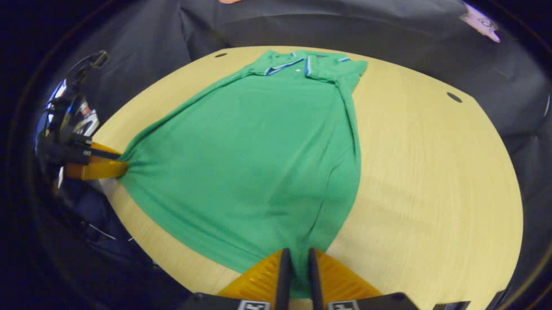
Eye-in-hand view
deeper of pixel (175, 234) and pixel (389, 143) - pixel (389, 143)
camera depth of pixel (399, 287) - 3.3 inches
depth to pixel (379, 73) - 14.4 inches
